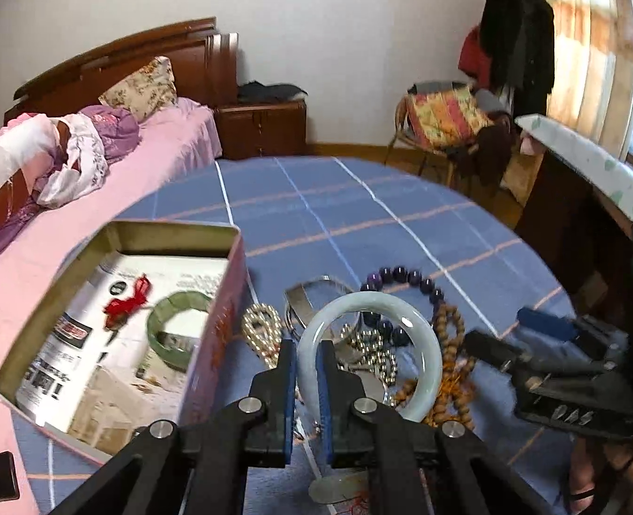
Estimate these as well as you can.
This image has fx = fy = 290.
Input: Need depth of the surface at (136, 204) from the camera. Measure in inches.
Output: 12.8 inches.
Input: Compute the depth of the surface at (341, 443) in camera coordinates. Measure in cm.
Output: 6.5 centimetres.
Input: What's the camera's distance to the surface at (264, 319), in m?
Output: 0.212 metres.
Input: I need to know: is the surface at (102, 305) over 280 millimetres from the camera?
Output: Nope.
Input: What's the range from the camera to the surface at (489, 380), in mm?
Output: 179 millimetres.
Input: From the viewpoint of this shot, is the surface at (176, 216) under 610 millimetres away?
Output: Yep.
